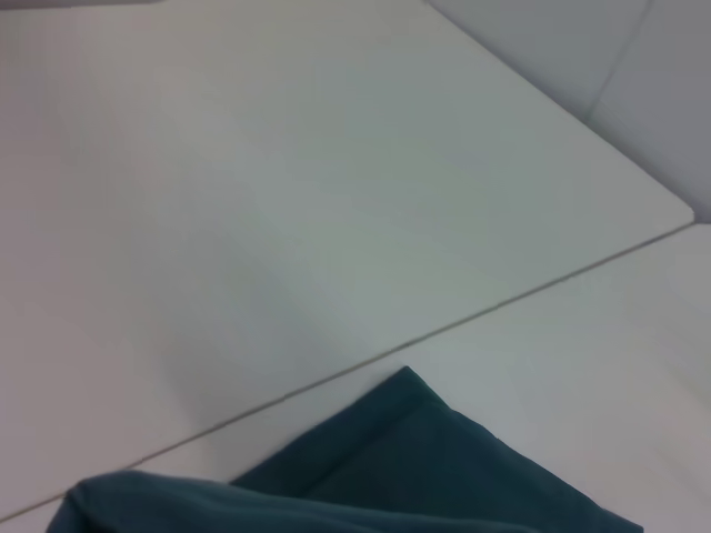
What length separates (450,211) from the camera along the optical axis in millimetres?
676

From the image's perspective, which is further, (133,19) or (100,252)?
(133,19)

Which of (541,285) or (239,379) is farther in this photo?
(541,285)

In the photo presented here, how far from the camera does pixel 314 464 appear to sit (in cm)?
43.9

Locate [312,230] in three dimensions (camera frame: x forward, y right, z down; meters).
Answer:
(0.604, -0.032, -0.036)

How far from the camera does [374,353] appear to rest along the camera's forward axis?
1.706ft

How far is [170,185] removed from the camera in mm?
600

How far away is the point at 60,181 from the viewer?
57.0 centimetres

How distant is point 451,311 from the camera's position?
1.882 feet

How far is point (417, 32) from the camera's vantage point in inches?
37.46

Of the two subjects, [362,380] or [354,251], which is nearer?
[362,380]

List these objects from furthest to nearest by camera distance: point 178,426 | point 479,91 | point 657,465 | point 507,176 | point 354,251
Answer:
point 479,91 > point 507,176 > point 354,251 > point 657,465 > point 178,426

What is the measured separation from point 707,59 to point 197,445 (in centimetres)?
68.0

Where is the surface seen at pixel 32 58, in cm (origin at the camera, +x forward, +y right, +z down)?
(68.3, -31.5, -21.3)

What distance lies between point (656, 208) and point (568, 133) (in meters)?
0.15

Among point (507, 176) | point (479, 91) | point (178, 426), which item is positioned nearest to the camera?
point (178, 426)

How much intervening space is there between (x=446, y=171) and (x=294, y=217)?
0.653ft

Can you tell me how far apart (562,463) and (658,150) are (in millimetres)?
493

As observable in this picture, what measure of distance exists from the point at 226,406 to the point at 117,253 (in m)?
0.16

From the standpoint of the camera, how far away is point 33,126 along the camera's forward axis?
2.007ft

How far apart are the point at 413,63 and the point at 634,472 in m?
0.58

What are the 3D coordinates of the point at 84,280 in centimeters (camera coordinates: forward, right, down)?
(50.2, -19.4, 0.7)

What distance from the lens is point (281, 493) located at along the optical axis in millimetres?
418
